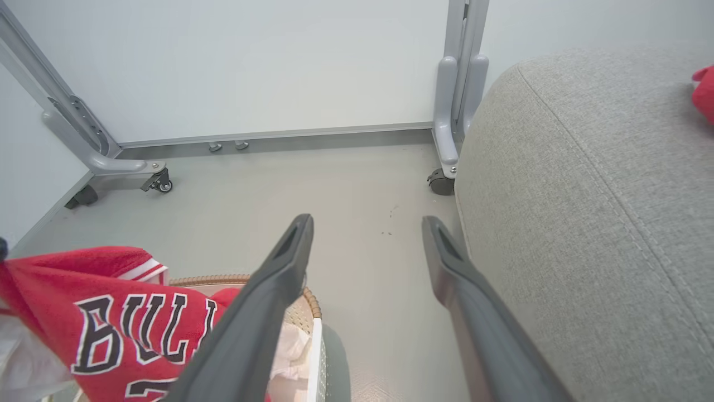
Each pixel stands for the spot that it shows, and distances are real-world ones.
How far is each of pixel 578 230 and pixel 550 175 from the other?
0.056 metres

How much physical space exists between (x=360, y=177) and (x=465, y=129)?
0.278 m

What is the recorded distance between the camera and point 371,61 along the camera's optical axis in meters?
0.609

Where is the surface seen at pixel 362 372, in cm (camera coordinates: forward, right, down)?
(40.6, 1.0, 25.6)

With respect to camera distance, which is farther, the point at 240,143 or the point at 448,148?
the point at 240,143

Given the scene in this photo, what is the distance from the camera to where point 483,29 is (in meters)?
0.547

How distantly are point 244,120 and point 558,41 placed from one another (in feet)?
2.463

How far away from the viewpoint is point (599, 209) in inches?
7.21

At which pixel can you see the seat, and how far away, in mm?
[585, 223], 188 mm

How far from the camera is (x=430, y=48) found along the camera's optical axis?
58.3 centimetres

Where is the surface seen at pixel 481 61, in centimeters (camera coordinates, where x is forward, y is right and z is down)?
(58.2, 27.0, -29.9)

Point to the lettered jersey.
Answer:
[111,329]

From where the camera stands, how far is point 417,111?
2.264ft

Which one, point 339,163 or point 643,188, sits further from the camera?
point 339,163

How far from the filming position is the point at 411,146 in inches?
29.96

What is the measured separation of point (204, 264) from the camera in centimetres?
57.0

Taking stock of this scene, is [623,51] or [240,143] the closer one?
[623,51]

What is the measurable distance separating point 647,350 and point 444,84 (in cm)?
59.7

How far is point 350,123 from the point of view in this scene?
28.47 inches
